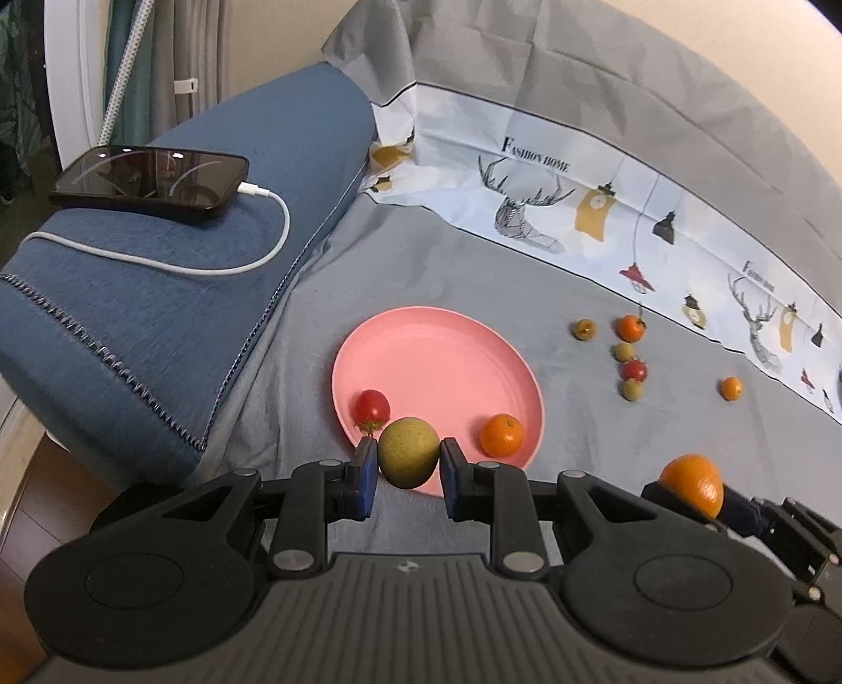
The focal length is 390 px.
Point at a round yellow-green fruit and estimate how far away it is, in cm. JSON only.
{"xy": [408, 445], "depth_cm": 13.2}
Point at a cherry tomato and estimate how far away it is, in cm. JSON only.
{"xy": [372, 409], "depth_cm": 31.5}
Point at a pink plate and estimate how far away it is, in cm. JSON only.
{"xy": [442, 369], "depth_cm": 38.1}
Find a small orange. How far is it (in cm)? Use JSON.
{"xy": [691, 476], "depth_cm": 14.9}
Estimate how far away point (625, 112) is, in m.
0.50
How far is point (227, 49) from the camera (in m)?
0.67
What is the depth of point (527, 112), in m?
0.55
